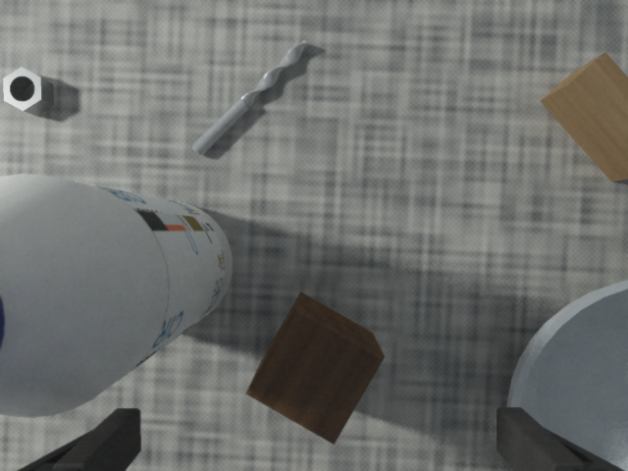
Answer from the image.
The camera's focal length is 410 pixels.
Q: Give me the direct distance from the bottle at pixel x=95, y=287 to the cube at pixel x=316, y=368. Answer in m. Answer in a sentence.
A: Between the bottle at pixel x=95, y=287 and the cube at pixel x=316, y=368, the distance is 0.085 metres.
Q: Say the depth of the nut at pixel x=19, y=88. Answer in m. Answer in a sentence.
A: Looking through the camera, the nut at pixel x=19, y=88 is about 0.179 metres away.
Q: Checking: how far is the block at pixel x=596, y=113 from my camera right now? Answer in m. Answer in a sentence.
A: The camera is separated from the block at pixel x=596, y=113 by 0.157 metres.
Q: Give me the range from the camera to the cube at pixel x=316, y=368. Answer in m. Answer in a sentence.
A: Relative to the camera, the cube at pixel x=316, y=368 sits at a depth of 0.145 metres.
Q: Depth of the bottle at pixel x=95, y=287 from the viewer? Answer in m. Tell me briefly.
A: The depth of the bottle at pixel x=95, y=287 is 0.083 metres.
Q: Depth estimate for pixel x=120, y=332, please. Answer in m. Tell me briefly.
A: The picture puts pixel x=120, y=332 at a depth of 0.089 metres.
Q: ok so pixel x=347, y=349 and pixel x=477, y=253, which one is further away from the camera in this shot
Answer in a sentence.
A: Seen from the camera, of pixel x=347, y=349 and pixel x=477, y=253 the further one is pixel x=477, y=253.
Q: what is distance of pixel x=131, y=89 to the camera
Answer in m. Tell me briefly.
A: Looking through the camera, pixel x=131, y=89 is about 0.182 metres away.
